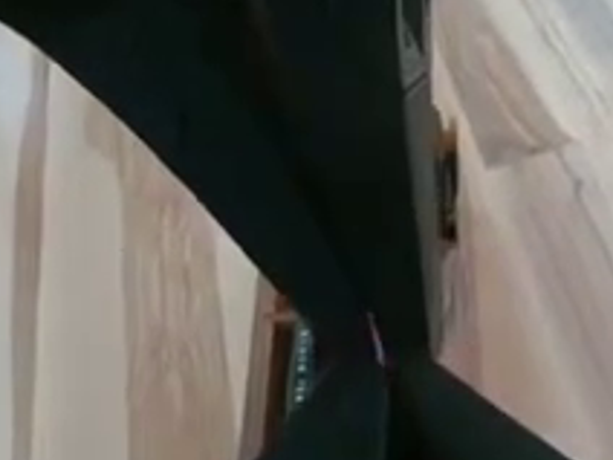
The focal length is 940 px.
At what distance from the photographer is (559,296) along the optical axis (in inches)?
14.90

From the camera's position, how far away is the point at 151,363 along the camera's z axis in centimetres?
41.0

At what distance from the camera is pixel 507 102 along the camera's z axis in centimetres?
45.1

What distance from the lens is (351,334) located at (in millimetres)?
113

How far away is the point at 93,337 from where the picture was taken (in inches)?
16.84

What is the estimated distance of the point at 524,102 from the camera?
448 millimetres

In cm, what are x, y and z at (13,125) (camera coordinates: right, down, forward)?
(-17.0, -6.0, 54.1)

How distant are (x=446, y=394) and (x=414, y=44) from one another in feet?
0.13

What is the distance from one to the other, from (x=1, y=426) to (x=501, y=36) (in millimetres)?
306

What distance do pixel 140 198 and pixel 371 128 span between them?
1.258 feet

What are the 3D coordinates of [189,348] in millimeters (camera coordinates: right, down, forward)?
(-51, 51, 408)

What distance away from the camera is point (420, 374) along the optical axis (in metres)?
0.10

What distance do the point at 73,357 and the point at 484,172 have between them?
20.4 centimetres

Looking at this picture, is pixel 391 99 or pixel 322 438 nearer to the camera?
pixel 322 438

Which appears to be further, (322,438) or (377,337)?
(377,337)

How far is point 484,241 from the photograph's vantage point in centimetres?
40.4

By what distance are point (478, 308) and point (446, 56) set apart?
15.6cm

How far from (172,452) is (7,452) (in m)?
0.08

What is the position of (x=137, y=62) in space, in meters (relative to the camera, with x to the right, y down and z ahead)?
(-0.019, -0.019, 0.105)

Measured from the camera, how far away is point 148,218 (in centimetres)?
46.5
